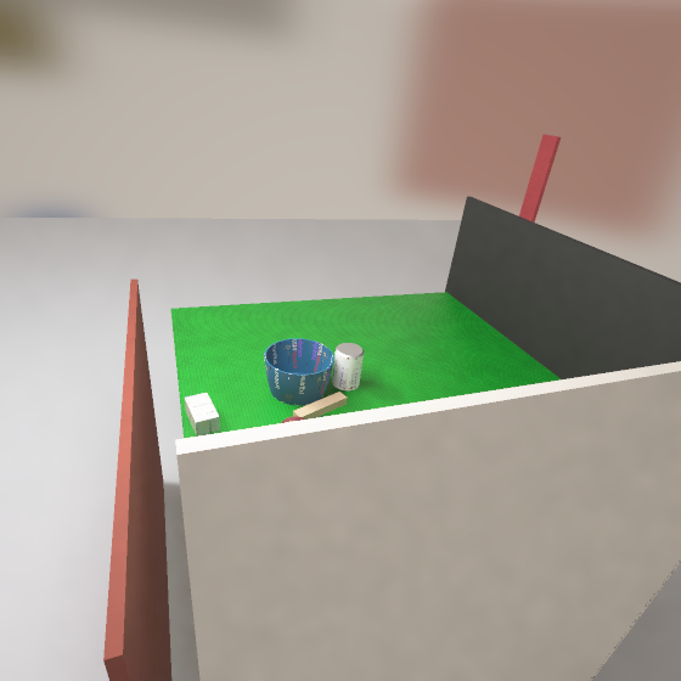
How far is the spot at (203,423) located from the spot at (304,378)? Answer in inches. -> 9.6 in
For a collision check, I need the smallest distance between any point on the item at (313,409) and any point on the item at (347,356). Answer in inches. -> 1.2 in
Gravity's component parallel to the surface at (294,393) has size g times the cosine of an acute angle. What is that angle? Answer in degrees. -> 10°
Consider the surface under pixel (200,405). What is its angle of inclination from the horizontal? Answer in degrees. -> 0°
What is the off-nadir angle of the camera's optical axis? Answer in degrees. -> 61°
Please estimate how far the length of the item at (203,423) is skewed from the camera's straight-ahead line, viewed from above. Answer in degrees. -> 33°
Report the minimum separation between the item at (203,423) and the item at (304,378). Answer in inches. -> 5.8 in
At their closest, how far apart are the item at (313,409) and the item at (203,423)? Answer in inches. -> 6.7 in
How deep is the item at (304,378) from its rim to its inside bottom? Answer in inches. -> 3.8 in
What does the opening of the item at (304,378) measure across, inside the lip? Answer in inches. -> 6.5 in
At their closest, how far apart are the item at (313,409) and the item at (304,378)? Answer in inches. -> 0.6 in
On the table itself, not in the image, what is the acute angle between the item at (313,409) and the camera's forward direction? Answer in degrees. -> 46°
